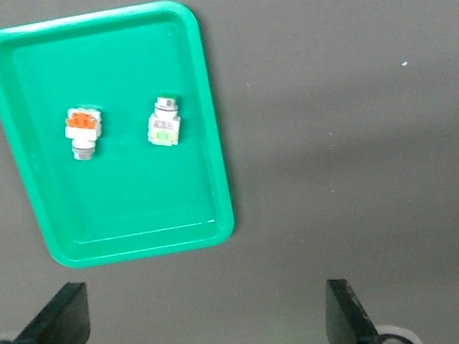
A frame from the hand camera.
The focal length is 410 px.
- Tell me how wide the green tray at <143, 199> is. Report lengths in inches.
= 10.5
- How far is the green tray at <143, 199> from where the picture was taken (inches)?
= 23.0
